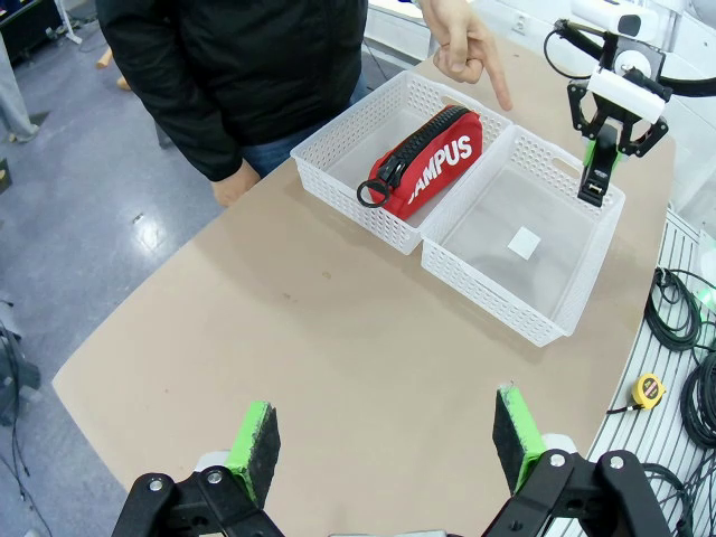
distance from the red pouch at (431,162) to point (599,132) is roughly 0.23m
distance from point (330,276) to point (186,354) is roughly 0.21m
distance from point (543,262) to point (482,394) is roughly 0.22m
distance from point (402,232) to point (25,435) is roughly 1.67m
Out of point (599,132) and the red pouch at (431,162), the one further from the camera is the red pouch at (431,162).
